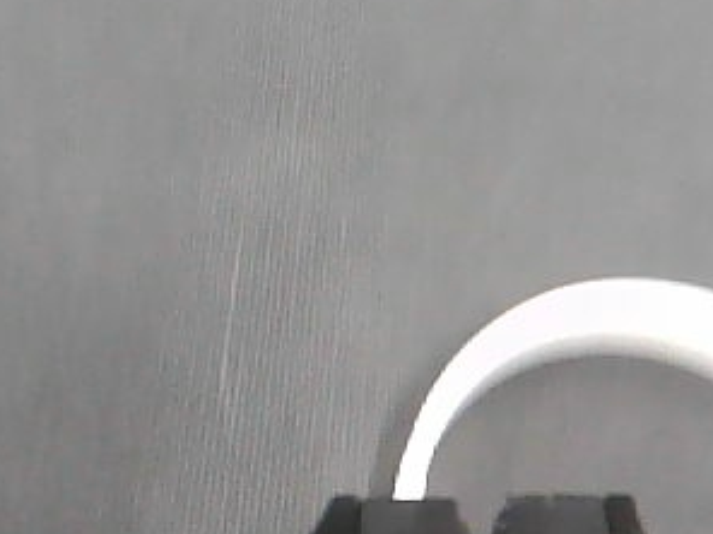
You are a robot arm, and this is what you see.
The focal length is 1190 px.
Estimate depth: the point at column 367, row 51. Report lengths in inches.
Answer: 17.9
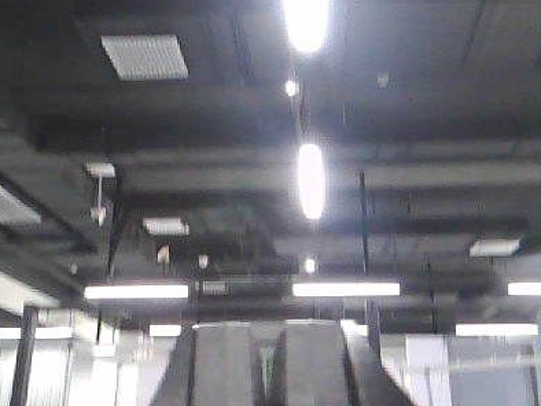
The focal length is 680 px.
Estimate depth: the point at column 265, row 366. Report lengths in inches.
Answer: 3.9
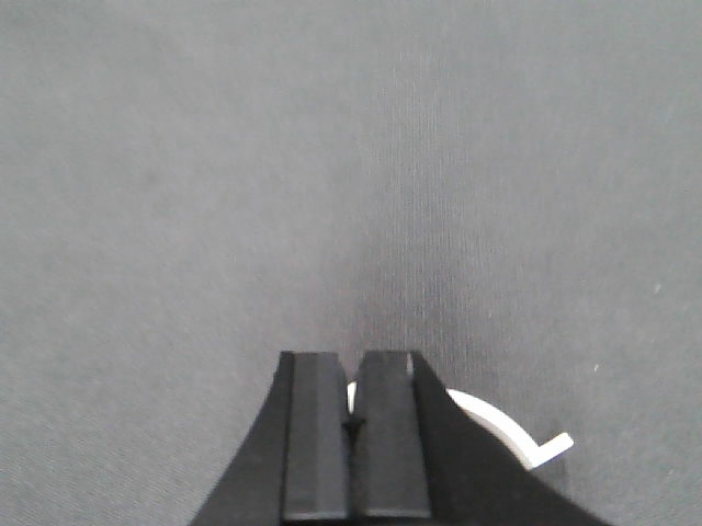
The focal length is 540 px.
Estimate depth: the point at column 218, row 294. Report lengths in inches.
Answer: 12.9
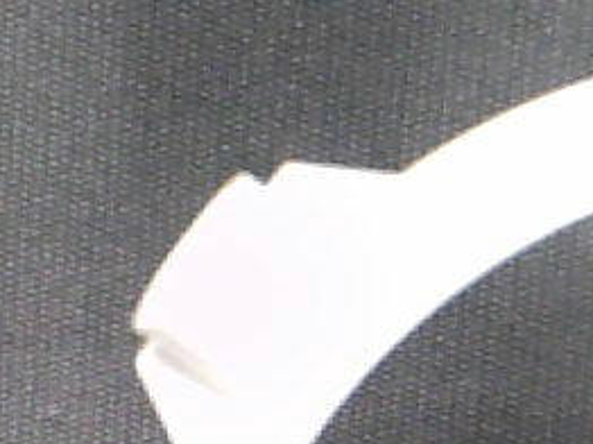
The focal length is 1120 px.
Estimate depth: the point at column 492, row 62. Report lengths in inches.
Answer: 8.6
